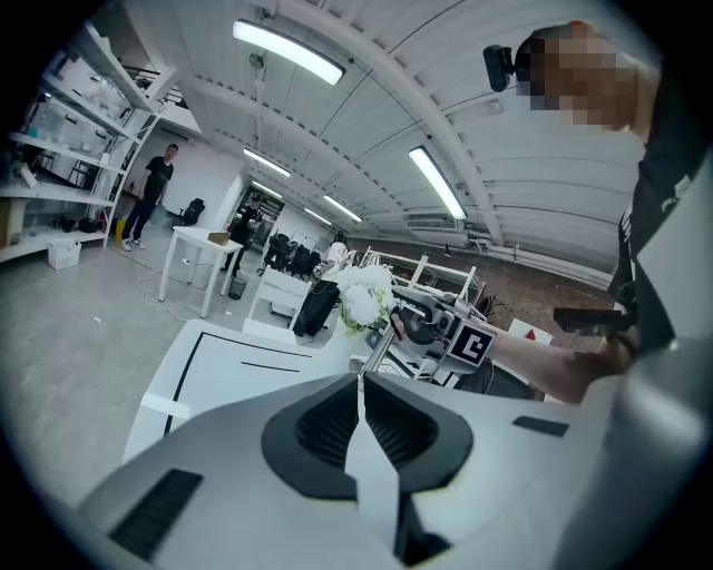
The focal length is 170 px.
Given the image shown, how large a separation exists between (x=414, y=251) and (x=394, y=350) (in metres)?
2.365

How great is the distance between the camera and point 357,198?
400.1 centimetres

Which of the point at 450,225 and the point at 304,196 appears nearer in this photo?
the point at 450,225

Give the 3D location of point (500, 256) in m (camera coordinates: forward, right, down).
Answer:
(2.237, 2.305, -0.507)

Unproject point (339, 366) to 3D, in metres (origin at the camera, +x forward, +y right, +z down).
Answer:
(0.307, -0.038, 0.154)

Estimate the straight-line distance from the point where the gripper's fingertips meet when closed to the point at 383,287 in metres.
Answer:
0.181

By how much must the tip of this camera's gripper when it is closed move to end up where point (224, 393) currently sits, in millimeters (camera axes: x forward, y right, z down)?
(116, -251, 139)

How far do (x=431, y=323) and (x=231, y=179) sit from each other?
6.029 m

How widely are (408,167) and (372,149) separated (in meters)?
0.597

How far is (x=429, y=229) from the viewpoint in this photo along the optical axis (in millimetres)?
3054

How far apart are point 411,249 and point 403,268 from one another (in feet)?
1.944

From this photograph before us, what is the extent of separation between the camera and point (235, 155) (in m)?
3.445

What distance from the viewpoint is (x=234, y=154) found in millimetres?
3407

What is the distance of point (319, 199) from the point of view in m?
4.359

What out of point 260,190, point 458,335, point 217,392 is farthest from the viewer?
point 260,190

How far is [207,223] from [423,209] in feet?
19.115

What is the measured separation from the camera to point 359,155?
7.751ft

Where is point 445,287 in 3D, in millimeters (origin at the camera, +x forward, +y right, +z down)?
(3023, 1654, 3)

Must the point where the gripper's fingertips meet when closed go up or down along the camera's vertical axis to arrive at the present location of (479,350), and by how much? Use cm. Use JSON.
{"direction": "down", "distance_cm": 2.8}

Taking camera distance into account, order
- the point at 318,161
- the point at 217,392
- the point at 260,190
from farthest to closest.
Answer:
the point at 260,190, the point at 318,161, the point at 217,392

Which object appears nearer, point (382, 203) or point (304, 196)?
point (382, 203)

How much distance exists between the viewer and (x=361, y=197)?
3.846 m

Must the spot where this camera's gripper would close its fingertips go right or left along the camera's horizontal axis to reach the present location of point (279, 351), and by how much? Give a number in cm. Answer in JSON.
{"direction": "left", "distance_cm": 23.4}

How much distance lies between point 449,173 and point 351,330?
252.8 cm

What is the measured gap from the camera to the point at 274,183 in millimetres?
4336

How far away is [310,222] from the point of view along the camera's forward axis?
4597 mm

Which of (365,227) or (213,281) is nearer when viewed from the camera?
(213,281)
